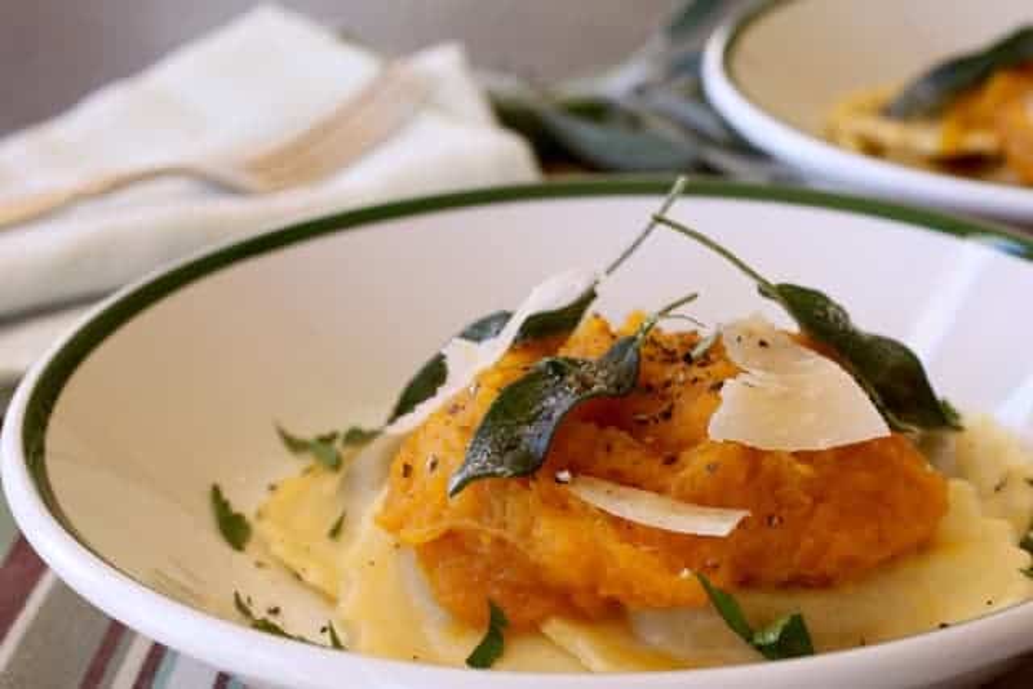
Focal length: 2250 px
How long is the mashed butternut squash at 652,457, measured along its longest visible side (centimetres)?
10.0
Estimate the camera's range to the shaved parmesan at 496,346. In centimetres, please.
43.1
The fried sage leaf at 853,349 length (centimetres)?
7.1
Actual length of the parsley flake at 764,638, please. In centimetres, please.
2.4
